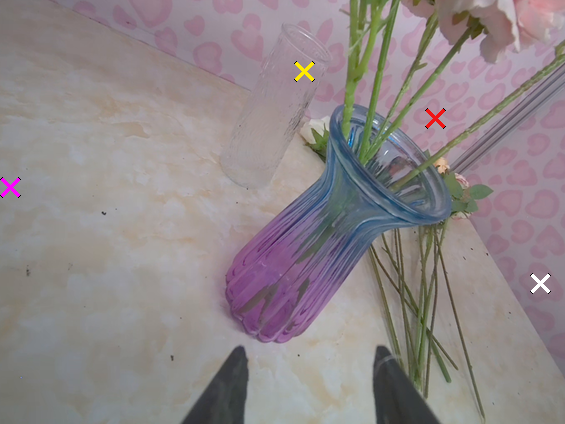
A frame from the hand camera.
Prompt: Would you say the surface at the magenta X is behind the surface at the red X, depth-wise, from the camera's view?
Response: No.

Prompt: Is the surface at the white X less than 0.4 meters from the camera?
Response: No.

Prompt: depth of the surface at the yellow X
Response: 0.305 meters.

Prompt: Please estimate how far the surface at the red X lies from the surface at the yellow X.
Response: 0.586 meters.

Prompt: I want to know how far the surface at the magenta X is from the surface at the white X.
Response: 0.976 meters.

